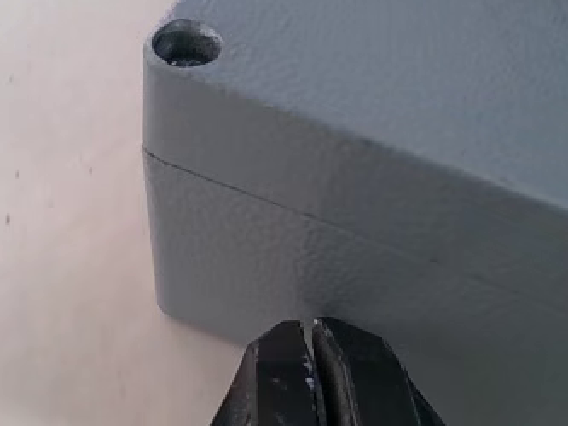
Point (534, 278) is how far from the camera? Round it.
around 8 cm

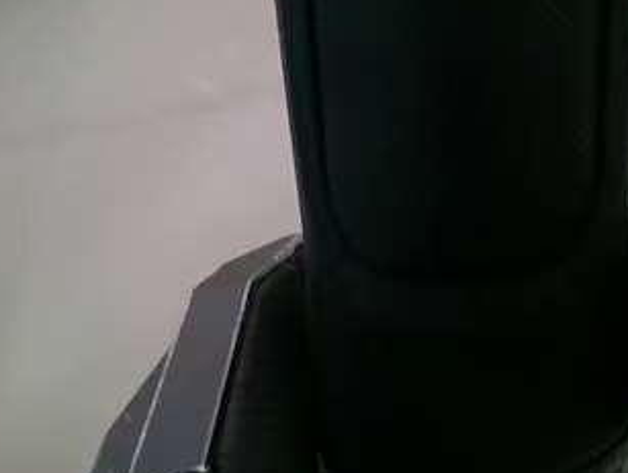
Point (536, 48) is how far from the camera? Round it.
around 6 cm

